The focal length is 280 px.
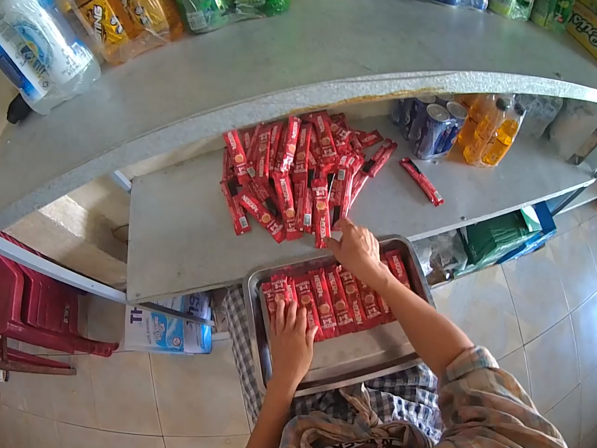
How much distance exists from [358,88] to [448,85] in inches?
3.46

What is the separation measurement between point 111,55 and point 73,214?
642mm

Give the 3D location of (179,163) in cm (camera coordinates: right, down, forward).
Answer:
(-31.2, -16.4, 69.1)

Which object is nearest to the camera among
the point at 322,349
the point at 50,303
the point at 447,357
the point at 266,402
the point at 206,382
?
the point at 447,357

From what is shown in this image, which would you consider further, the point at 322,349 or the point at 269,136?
the point at 269,136

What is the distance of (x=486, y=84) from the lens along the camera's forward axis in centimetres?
20.5

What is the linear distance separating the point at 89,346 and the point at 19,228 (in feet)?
1.868

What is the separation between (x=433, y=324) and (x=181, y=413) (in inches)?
41.43

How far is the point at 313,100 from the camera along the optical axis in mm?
202

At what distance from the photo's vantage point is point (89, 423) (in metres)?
0.831

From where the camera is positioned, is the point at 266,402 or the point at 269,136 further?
the point at 269,136

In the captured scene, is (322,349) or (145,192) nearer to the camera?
(322,349)

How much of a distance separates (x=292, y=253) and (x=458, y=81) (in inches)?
17.17

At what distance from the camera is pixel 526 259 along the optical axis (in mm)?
1032

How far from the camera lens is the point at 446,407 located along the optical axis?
11.15 inches

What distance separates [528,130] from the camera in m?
0.658

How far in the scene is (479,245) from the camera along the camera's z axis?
0.846 metres

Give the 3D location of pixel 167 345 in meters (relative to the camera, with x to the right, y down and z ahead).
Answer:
(-0.432, 0.403, 0.807)

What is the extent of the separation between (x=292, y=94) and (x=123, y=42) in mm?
242

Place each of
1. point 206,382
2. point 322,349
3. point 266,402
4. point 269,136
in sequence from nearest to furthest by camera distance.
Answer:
point 266,402, point 322,349, point 269,136, point 206,382

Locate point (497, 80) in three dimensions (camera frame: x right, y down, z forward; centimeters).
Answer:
(19.8, -14.2, 20.1)

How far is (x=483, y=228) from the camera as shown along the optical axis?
0.806 meters

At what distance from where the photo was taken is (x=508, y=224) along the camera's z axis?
749 mm
